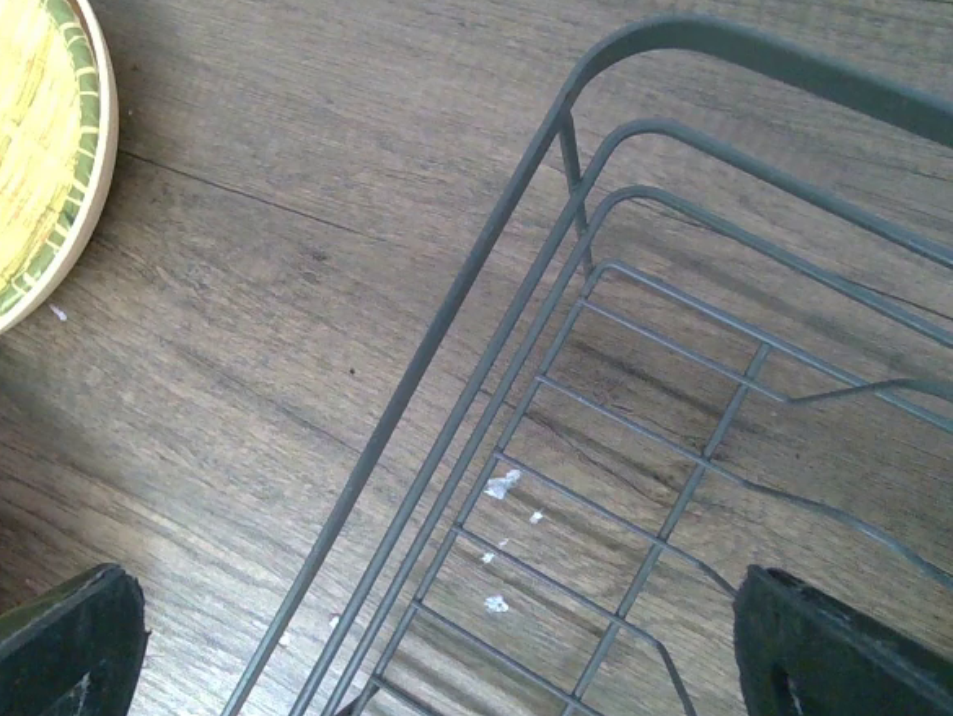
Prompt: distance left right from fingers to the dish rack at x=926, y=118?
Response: Right 3.5 inches

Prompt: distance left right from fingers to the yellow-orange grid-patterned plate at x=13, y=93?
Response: Left 7.2 inches

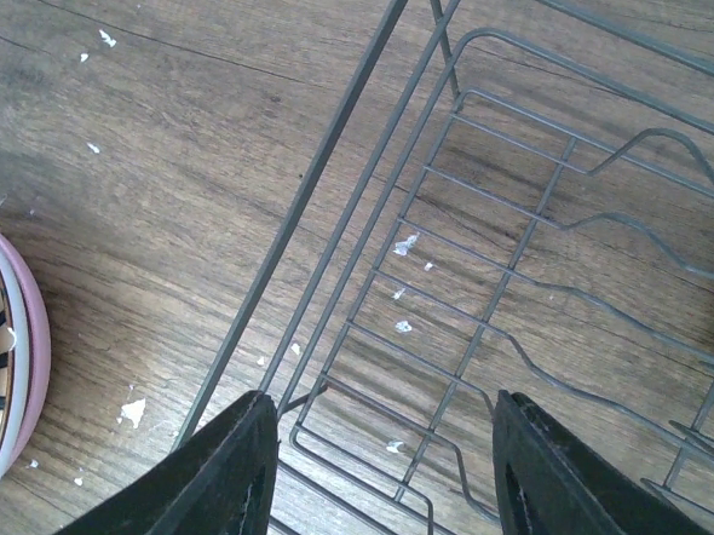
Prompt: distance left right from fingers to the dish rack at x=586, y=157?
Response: Right 4.2 inches

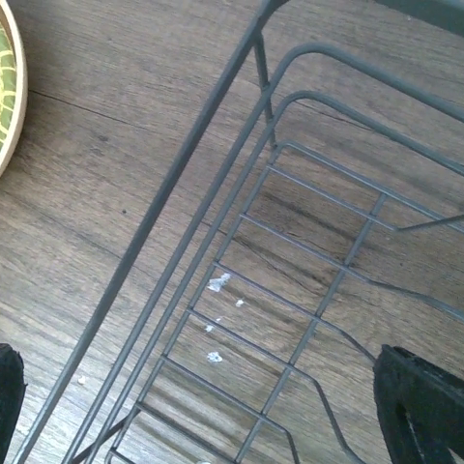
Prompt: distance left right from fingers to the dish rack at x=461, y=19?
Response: Right 2.9 inches

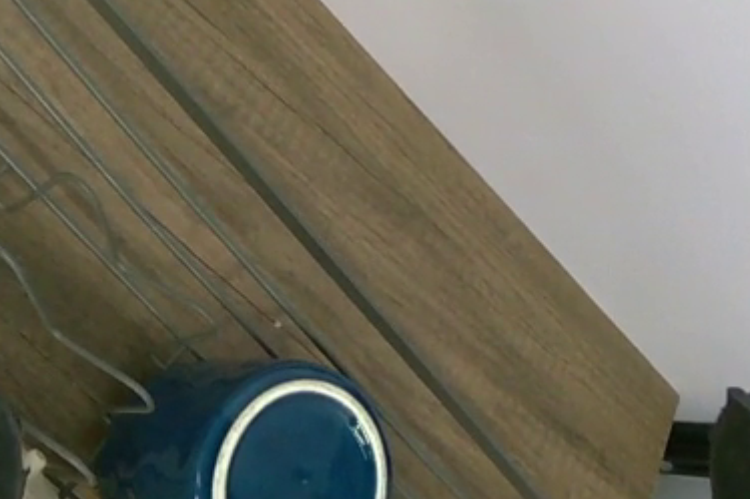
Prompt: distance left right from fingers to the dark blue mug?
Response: Left 1.5 inches

